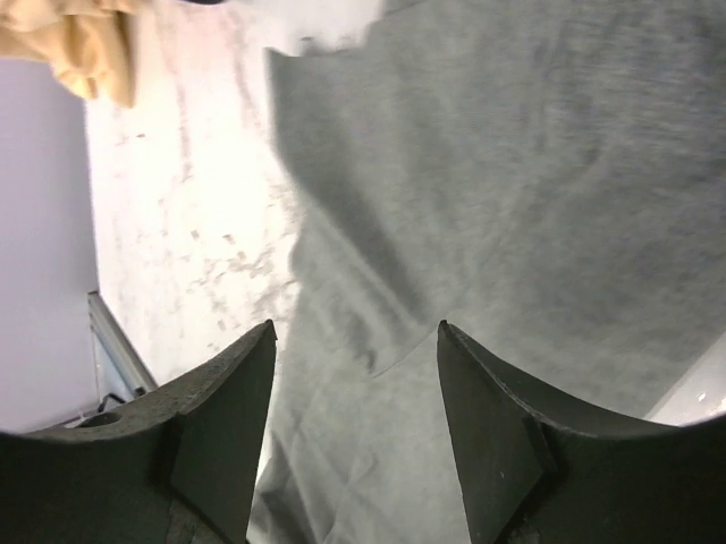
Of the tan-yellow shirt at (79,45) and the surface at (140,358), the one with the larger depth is the surface at (140,358).
